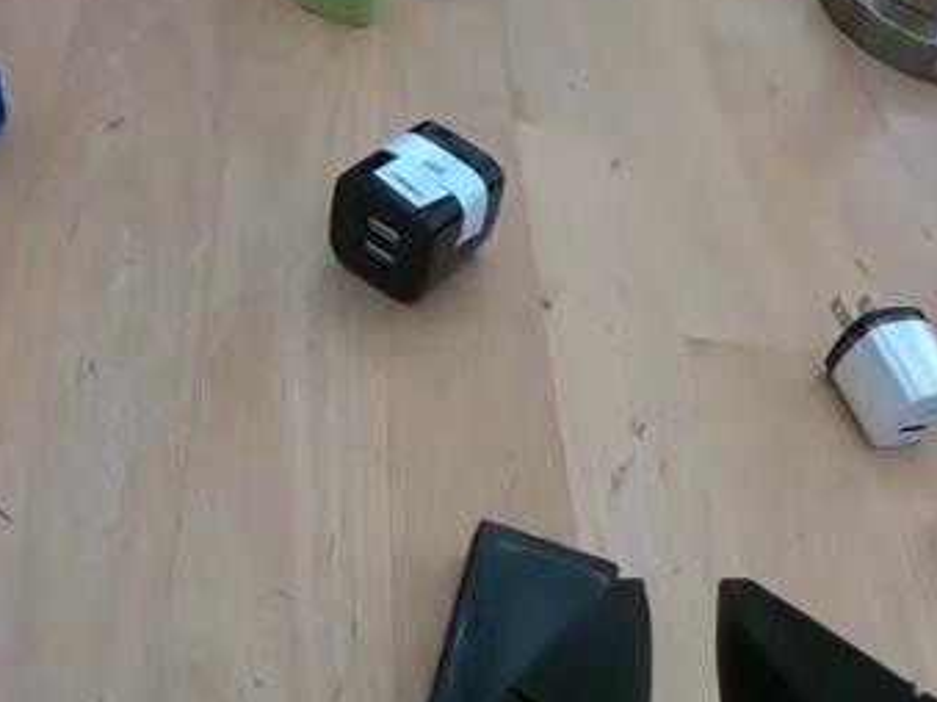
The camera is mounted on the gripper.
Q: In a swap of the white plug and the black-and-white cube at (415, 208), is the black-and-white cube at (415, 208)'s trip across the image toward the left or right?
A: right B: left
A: A: right
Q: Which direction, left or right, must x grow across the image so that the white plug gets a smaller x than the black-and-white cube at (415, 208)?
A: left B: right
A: A: left
